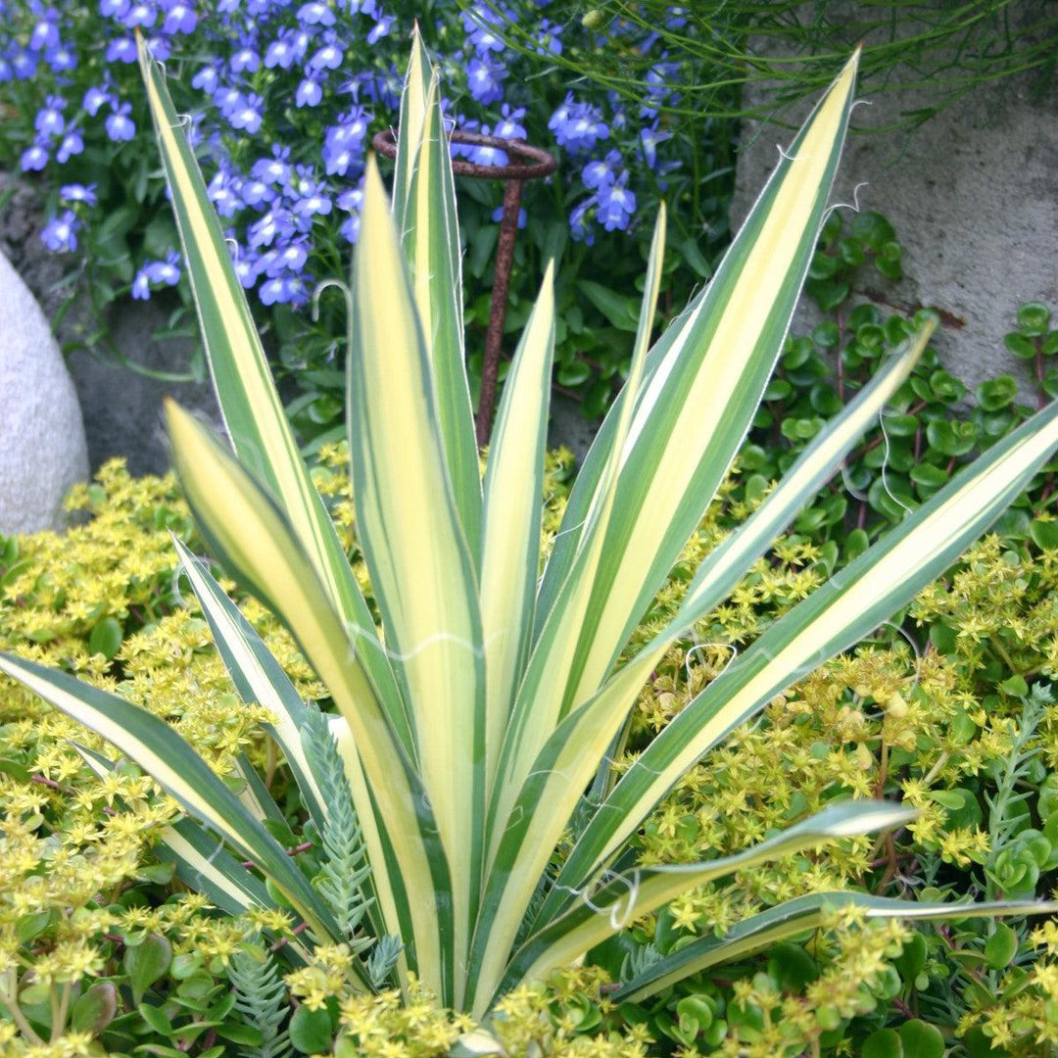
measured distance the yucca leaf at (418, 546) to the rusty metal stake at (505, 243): 34.9 cm.
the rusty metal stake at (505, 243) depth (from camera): 92.6 cm.
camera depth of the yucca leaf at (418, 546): 61.1 cm.
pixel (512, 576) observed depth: 66.8 cm.
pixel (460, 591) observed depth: 61.5 cm.
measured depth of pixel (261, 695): 71.9 cm.
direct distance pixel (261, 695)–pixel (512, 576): 12.1 cm.
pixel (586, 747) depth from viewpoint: 63.4 cm.
